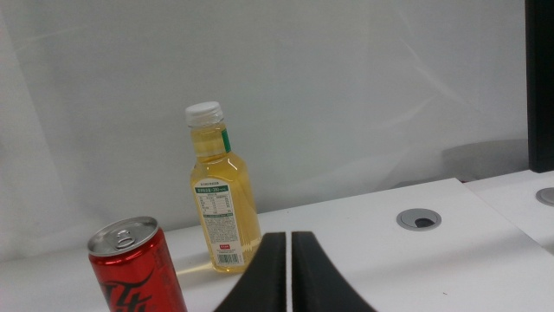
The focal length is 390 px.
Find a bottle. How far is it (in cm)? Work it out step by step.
Pixel: (220, 180)
Edges: (193, 194), (249, 180)
Size in pixels = sqrt((249 - 193)^2 + (194 - 180)^2) = 58 px
Real size ≈ 6.6 cm
Distance = focal length * real size / size in pixels = 390 * 6.6 / 58 = 44.4 cm
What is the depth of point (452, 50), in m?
0.596
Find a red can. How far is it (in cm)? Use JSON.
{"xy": [130, 258], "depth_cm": 30.7}
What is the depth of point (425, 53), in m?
0.591
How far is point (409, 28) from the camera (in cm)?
57.4
